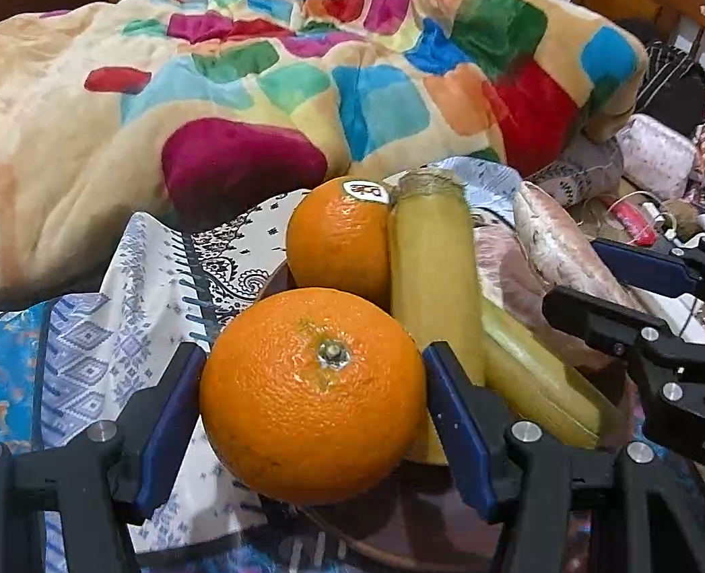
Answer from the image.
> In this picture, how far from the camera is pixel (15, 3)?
129.9 centimetres.
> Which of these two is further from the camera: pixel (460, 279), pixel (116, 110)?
Pixel (116, 110).
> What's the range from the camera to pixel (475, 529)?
13.9 centimetres.
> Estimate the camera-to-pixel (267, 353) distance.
9.8 centimetres.
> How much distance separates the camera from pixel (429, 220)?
15.5 centimetres.
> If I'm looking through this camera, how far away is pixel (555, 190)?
57.1 centimetres.
